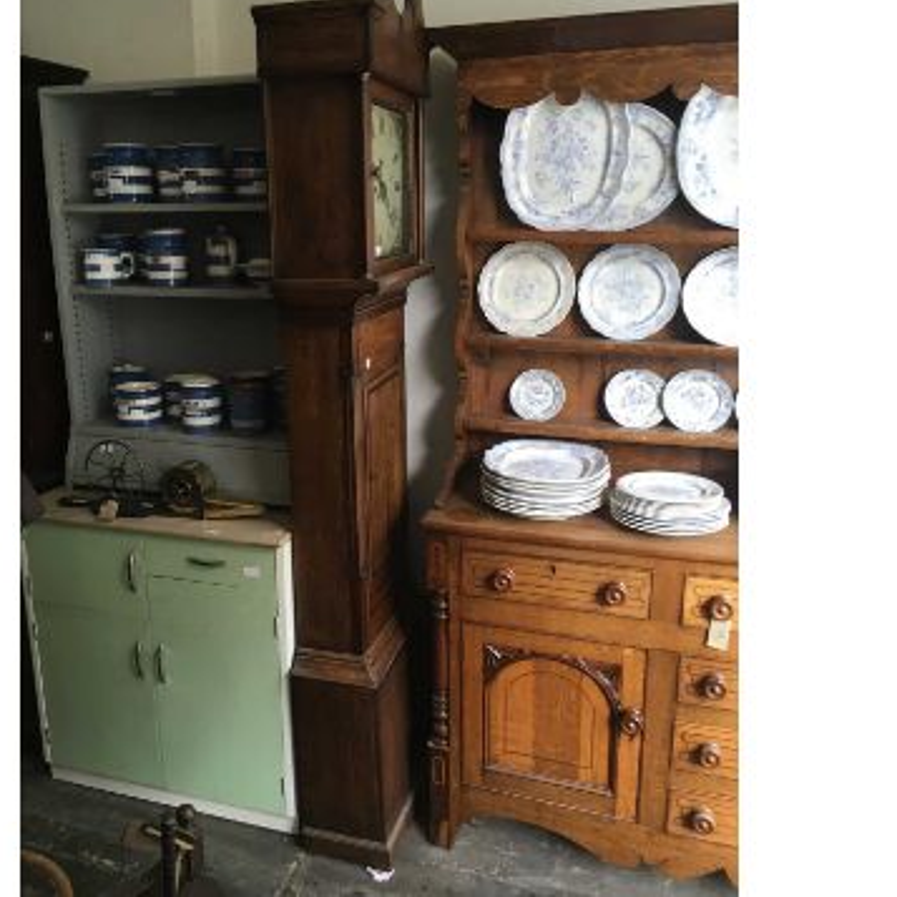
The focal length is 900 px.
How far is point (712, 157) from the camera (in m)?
2.15
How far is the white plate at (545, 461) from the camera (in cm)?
238.9
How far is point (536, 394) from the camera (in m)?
2.45
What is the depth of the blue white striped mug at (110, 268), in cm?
256.1
